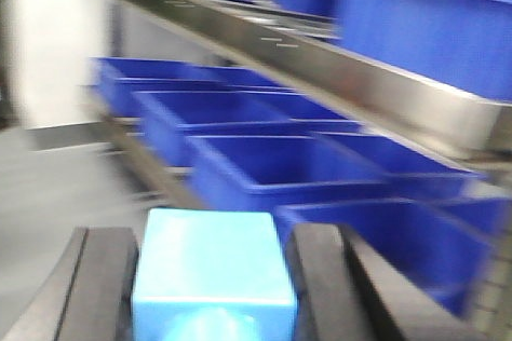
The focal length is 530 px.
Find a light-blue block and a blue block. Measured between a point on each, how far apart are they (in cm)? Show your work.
Light-blue block: at (213, 291), depth ~ 9.4 cm
Blue block: at (258, 159), depth ~ 179.1 cm
Offset in the image plane ~ 19.3 cm
Depth offset = 179.1 - 9.4 = 169.7 cm
Total distance = sqrt(offset in the image plane**2 + depth offset**2) = sqrt(19.3**2 + 169.7**2) = 170.8 cm
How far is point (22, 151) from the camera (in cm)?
249.3
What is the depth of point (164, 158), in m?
1.851
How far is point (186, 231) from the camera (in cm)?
11.3
